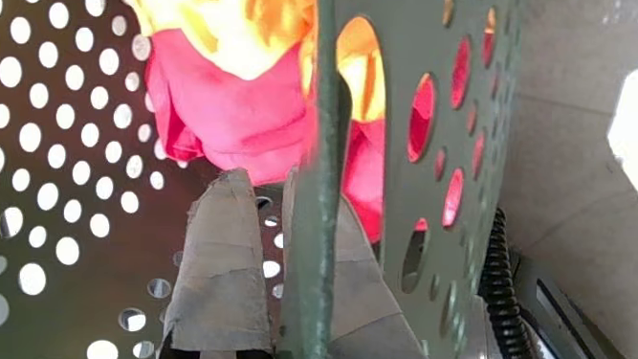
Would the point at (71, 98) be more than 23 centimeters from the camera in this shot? yes
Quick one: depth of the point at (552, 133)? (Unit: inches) Roughly 26 inches from the viewpoint.
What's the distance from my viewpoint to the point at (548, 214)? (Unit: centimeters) Maybe 69 centimeters.
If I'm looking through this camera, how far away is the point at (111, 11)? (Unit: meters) The camera is 0.31 meters from the point at (111, 11).
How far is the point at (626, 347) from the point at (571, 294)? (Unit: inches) About 3 inches, straight-line.
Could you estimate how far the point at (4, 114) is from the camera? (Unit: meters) About 0.27 meters from the camera.
